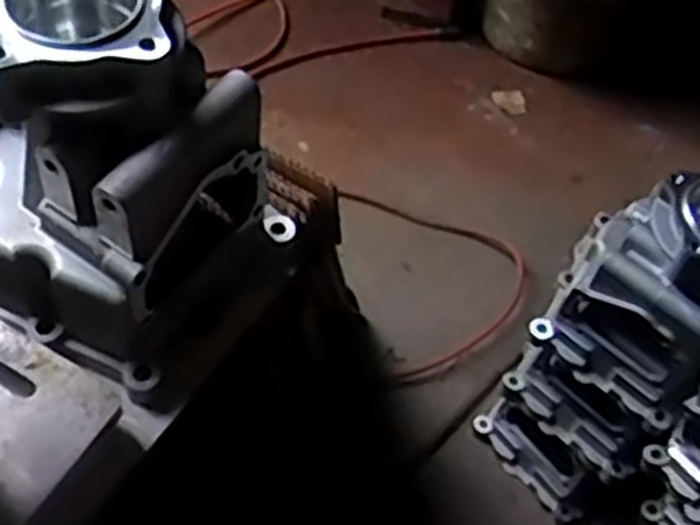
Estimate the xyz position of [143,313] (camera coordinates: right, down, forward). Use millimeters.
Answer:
(-115, 28, 501)

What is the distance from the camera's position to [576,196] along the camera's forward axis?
1.46 m

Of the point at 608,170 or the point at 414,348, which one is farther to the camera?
the point at 608,170

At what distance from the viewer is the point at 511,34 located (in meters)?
1.53

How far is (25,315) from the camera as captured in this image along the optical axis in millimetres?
539

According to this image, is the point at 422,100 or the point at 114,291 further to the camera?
the point at 422,100

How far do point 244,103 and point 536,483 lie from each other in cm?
74.9

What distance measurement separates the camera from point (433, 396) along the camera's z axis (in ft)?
3.66

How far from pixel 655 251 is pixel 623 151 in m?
0.73

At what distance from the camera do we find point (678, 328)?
2.618 ft

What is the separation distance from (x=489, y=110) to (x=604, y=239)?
618mm

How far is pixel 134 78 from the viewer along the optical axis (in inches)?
17.02

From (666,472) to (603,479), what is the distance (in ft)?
0.38

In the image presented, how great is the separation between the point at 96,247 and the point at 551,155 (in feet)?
3.65

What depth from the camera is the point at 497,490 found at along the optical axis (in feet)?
3.59

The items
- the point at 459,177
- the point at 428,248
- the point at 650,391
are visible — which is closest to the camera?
the point at 650,391

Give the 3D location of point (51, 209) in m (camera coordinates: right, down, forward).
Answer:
(-0.163, -0.029, 0.487)

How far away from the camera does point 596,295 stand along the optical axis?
0.83 metres

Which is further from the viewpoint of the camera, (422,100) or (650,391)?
(422,100)

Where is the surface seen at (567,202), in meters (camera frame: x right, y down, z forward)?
(0.344, -0.096, 1.453)

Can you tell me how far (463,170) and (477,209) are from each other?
6.5 centimetres

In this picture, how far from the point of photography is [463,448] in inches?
43.73

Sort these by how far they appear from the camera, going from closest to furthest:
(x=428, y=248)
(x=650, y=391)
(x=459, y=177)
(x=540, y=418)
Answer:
(x=650, y=391), (x=540, y=418), (x=428, y=248), (x=459, y=177)
